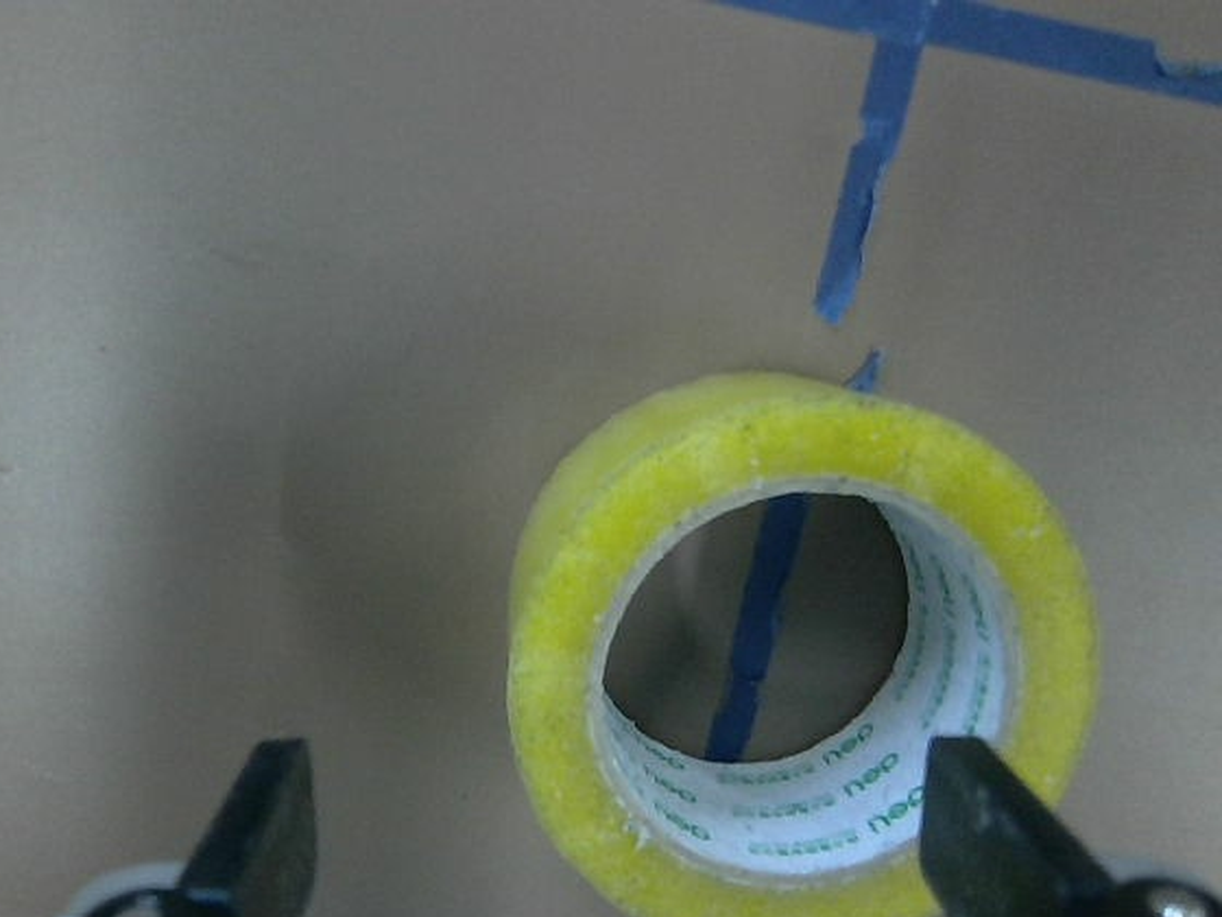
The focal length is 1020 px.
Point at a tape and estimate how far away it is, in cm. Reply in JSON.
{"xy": [769, 856], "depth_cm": 20.6}
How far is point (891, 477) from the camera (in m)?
0.18
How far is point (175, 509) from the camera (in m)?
0.23
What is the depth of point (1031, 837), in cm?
11.5
